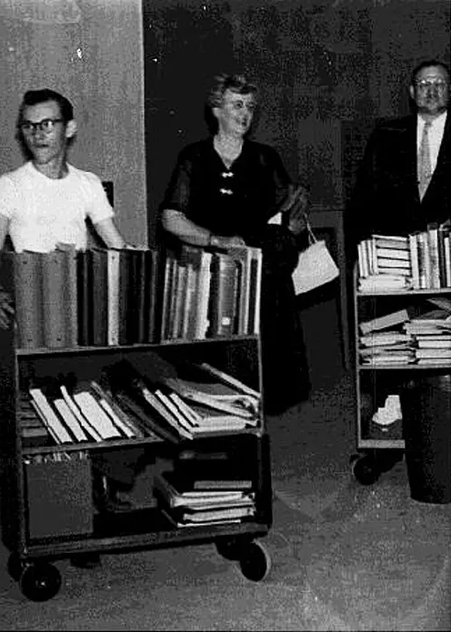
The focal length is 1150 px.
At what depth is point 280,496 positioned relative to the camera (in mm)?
5145

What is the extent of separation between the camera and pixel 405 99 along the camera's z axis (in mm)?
7205

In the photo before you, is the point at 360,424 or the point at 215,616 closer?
the point at 215,616

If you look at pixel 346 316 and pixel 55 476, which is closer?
pixel 55 476

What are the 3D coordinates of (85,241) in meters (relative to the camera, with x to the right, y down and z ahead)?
(-0.52, -0.28, 4.28)

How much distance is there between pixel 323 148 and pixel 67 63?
2055 millimetres

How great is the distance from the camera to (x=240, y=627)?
3.52 meters

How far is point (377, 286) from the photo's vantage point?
17.2 ft

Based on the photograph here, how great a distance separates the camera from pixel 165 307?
12.8 feet

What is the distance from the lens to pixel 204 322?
3.93m

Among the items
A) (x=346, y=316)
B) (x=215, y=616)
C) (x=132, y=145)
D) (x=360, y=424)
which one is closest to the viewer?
(x=215, y=616)

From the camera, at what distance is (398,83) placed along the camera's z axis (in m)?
7.21

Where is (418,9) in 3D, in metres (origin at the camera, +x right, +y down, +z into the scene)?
(1.19, -1.89, 7.08)

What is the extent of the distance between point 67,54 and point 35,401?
2.72 meters

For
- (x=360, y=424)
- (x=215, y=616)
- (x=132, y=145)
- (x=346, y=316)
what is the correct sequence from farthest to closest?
(x=346, y=316) > (x=132, y=145) > (x=360, y=424) > (x=215, y=616)

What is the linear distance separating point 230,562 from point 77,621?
2.45 ft

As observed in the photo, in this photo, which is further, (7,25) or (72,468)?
(7,25)

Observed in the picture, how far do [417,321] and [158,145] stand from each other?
2050 mm

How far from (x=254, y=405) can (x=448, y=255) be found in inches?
65.0

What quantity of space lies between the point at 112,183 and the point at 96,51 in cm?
71

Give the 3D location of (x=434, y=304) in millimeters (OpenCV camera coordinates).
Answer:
(1011, -57, 5554)

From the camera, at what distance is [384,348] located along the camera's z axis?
536cm

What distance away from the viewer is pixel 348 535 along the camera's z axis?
451cm
